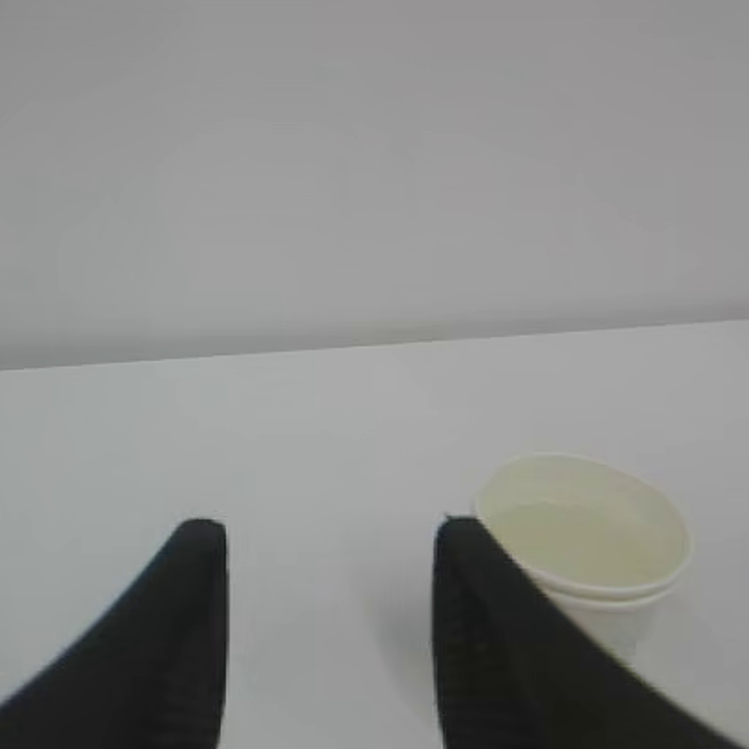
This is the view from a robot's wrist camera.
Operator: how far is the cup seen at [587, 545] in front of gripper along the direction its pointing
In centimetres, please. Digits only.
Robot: 16.8
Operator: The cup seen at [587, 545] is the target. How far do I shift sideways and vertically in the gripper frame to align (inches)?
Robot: 3.6 to the right / 4.1 down
